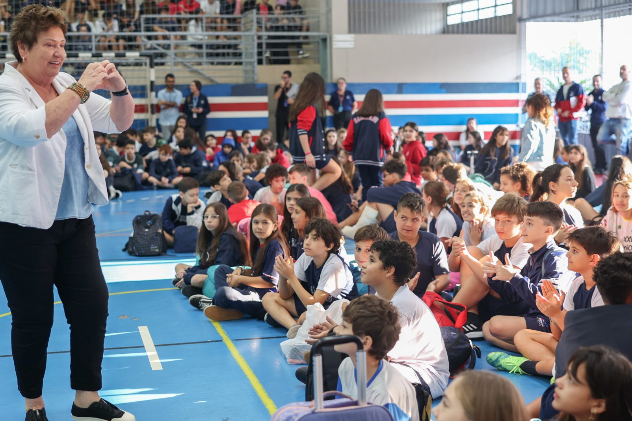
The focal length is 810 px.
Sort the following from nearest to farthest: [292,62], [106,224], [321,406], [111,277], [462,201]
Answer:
1. [321,406]
2. [462,201]
3. [111,277]
4. [106,224]
5. [292,62]

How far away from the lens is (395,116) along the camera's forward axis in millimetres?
18202

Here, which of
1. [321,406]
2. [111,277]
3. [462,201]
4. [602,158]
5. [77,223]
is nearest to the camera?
[321,406]

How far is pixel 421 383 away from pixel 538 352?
47.0 inches

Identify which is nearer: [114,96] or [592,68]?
[114,96]

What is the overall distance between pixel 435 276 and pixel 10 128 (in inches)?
121

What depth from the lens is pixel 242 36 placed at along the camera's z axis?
18140 mm

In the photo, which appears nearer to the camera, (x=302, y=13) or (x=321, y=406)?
(x=321, y=406)

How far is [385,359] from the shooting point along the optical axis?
334 cm

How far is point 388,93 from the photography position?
714 inches

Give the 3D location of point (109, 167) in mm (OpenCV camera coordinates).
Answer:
(-3448, -713, 13295)

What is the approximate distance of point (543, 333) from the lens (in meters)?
4.78

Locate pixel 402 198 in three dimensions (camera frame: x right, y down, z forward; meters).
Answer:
(0.57, -0.08, 5.37)

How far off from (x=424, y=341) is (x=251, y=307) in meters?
2.19

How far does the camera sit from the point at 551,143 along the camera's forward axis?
864cm

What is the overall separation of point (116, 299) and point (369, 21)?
13539mm

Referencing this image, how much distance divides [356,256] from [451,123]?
14298mm

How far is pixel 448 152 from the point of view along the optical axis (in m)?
11.2

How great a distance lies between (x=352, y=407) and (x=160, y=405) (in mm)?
2005

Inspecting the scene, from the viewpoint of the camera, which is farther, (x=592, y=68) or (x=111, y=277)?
(x=592, y=68)

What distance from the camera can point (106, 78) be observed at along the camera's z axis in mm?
3439

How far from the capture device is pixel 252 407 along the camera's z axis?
4.29 m

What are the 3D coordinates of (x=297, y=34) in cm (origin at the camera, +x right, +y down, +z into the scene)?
(-40, -375, 1692)
